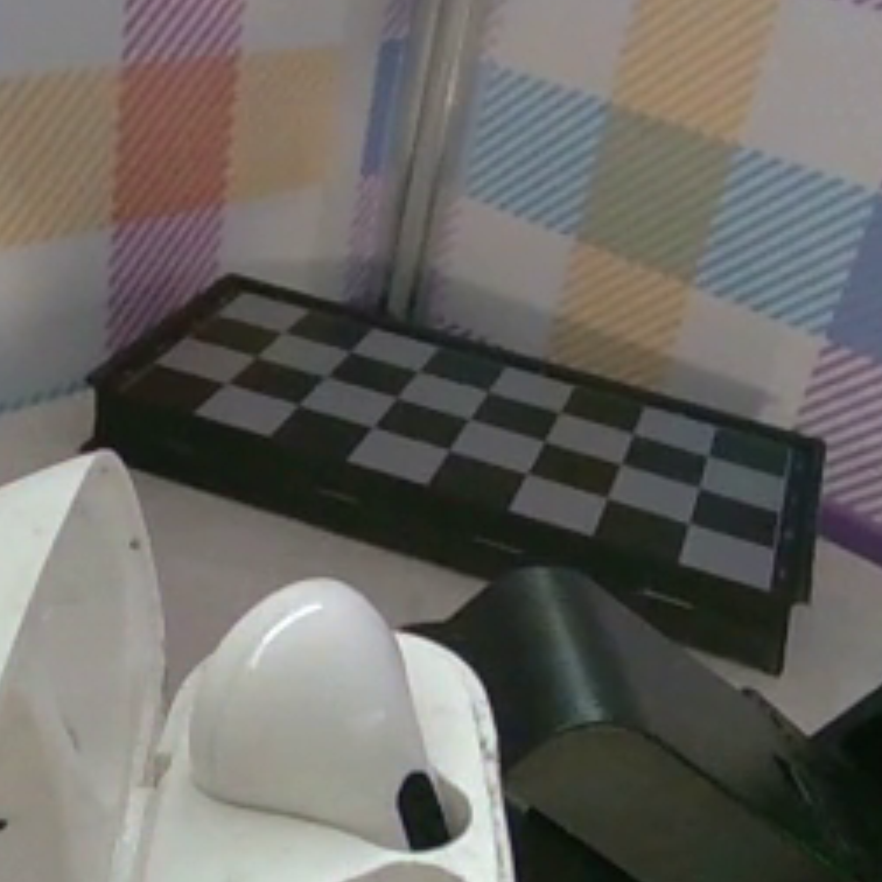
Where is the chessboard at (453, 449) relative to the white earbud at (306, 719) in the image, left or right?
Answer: right
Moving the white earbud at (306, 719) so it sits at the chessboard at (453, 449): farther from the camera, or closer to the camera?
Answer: farther
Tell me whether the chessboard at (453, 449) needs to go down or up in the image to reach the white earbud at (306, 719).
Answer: down
